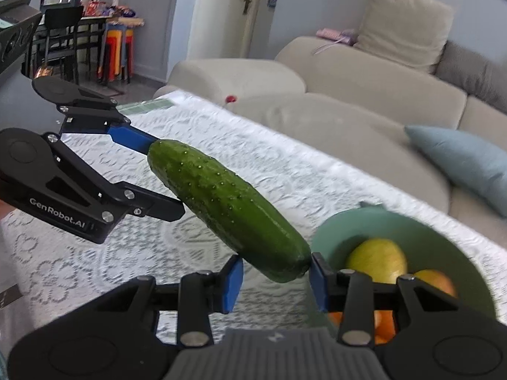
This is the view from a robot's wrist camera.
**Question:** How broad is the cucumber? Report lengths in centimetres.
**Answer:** The estimated width of the cucumber is 3.1 centimetres.

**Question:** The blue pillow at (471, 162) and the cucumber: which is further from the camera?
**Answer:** Comparing the blue pillow at (471, 162) with the cucumber, the object at greater depth is the blue pillow.

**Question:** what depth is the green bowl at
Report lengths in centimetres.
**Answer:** Along the camera's viewing axis, the green bowl is 27.0 centimetres out.

